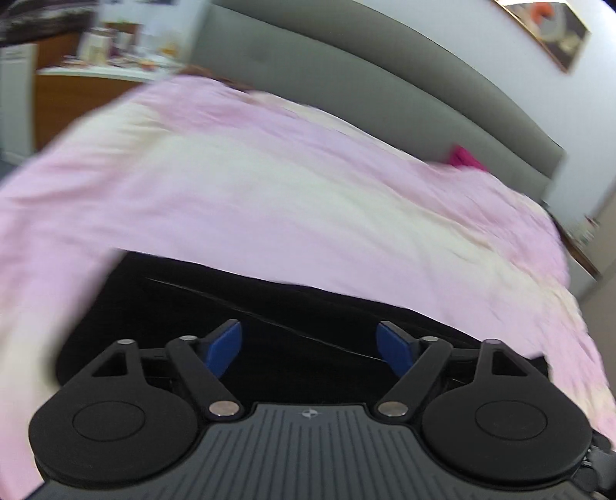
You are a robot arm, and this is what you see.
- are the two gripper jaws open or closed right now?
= open, spread apart
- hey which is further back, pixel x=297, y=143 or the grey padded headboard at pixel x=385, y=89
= grey padded headboard at pixel x=385, y=89
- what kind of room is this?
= a bedroom
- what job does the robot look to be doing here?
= It seems to be handling or spreading a dark cloth on a bed.
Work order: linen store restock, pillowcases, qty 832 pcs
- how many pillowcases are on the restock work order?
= 832 pcs
